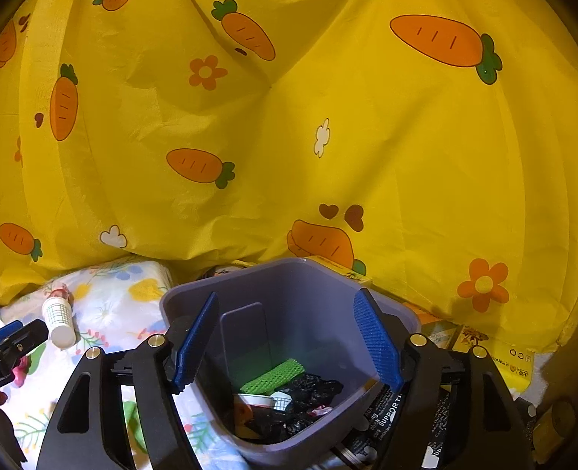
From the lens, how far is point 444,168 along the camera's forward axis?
24.6 centimetres

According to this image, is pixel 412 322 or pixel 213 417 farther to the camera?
pixel 412 322

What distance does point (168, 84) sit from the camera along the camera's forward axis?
0.382m

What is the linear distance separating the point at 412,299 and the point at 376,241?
0.394 feet

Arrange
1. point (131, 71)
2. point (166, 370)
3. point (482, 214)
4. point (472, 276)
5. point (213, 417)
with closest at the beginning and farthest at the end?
point (166, 370) → point (213, 417) → point (482, 214) → point (472, 276) → point (131, 71)

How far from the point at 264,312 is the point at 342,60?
1.430 feet

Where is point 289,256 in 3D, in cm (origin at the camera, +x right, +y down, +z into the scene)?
(0.1, 4.9, 54.1)

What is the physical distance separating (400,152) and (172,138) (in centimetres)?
45.9

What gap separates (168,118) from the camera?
424 millimetres

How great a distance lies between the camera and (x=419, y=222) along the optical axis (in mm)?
304

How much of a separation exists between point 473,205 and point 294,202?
1.136 feet

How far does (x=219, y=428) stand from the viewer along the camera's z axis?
0.353ft

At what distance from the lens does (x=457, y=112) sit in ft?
0.662

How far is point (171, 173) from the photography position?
1.558ft

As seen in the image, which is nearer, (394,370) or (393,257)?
(394,370)

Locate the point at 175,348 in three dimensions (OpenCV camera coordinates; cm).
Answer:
(-4.1, 4.1, 7.0)

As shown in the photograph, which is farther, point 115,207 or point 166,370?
point 115,207

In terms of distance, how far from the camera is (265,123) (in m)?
0.496

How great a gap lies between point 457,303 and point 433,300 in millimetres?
44

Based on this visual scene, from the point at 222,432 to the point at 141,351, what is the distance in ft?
0.318

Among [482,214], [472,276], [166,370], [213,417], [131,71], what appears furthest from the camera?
[131,71]

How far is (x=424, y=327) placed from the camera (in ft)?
0.932

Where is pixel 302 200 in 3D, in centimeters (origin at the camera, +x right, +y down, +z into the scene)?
(2.7, -6.7, 45.6)
